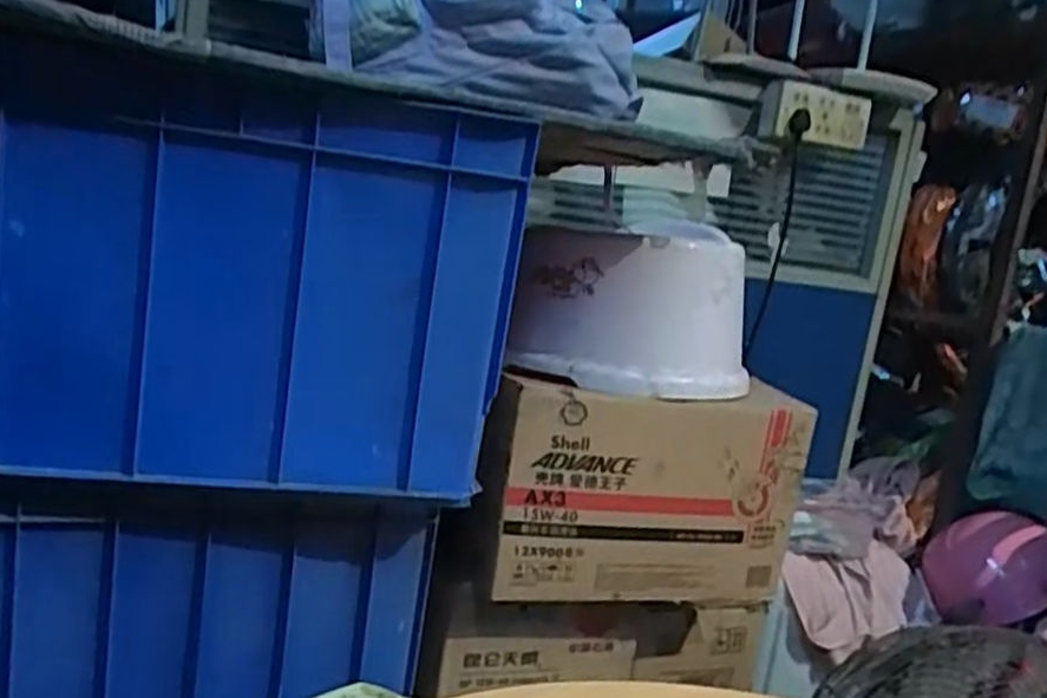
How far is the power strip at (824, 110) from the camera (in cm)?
142.4
